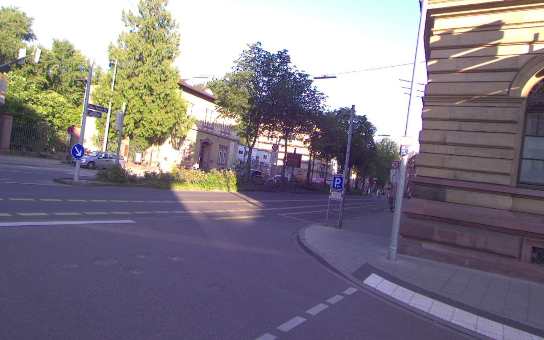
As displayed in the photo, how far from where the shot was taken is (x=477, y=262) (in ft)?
25.0

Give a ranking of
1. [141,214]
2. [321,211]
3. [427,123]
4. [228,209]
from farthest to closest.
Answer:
[321,211] > [228,209] > [141,214] > [427,123]

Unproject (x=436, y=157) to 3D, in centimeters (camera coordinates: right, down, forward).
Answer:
(378, -29, 834)

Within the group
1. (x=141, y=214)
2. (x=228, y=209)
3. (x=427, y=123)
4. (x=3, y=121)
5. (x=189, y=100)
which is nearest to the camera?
(x=427, y=123)

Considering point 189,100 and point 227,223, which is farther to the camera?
point 189,100

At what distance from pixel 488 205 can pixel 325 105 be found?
2894 centimetres

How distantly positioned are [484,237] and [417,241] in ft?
4.40

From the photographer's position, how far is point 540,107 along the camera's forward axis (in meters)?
7.92

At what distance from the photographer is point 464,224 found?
25.9 ft

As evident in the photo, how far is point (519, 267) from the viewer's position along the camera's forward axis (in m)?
7.30

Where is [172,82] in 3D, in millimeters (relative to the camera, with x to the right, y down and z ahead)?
(-10205, -8563, 36534)

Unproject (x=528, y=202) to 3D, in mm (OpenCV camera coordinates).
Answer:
(5440, 672, 7699)

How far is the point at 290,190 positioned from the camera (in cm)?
3118

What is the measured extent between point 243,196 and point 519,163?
14591 millimetres

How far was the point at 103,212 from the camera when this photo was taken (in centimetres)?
908

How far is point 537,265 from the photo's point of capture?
7223 mm

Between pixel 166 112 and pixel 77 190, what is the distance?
1039 inches

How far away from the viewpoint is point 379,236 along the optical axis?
36.7ft

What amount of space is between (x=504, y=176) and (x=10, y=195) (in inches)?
472

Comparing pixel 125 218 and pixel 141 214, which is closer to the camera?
pixel 125 218

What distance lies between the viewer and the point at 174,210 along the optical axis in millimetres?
11352

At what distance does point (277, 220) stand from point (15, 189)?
825 centimetres

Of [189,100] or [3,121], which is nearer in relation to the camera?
[3,121]
